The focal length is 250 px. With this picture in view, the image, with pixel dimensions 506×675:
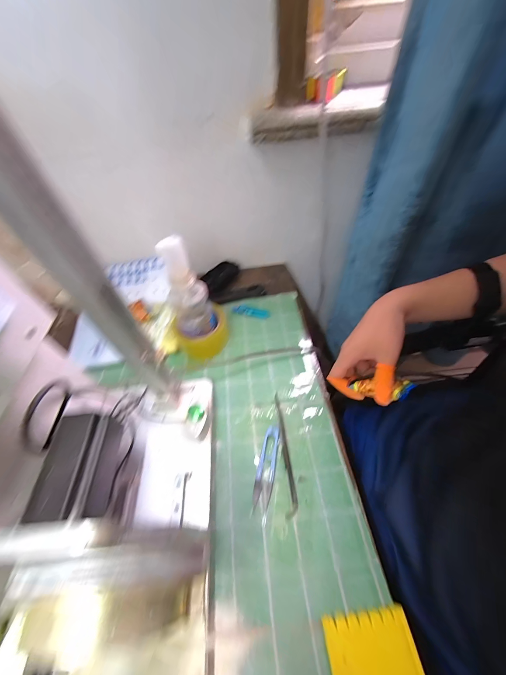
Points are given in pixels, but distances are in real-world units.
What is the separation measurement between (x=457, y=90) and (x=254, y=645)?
669 mm

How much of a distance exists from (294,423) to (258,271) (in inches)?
14.58

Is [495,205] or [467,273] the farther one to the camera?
[495,205]

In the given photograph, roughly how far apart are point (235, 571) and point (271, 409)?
0.629 feet

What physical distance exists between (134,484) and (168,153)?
57.4 centimetres

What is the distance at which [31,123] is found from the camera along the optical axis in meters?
0.46

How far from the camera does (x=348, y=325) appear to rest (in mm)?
673

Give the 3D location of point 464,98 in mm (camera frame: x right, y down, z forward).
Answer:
(263, -298, 311)

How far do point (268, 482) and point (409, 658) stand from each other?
18.9cm

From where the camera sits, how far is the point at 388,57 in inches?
18.06

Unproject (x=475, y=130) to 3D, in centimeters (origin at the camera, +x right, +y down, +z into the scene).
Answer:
(33.2, -30.9, 37.2)

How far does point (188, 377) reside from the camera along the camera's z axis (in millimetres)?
416

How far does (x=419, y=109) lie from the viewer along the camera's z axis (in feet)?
1.13

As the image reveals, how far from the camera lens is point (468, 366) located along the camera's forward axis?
0.35 meters

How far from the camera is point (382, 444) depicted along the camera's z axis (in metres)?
0.39

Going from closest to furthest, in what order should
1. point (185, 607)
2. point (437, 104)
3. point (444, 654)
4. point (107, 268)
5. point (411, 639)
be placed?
point (185, 607), point (411, 639), point (444, 654), point (437, 104), point (107, 268)

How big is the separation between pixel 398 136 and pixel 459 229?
0.764 feet

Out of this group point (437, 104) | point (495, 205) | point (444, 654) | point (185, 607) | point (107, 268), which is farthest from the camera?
point (107, 268)

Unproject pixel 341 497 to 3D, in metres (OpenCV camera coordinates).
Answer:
(0.112, 0.202, 0.315)

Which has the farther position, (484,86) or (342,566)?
(484,86)

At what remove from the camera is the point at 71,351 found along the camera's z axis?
339 mm

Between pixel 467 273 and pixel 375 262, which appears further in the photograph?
pixel 375 262

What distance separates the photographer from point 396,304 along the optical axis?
1.105 ft
